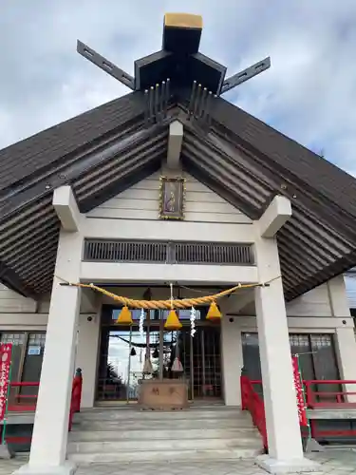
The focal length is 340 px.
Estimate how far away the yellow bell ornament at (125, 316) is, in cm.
556.4
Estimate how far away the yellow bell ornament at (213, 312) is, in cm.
559.0
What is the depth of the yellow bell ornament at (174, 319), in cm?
543.4
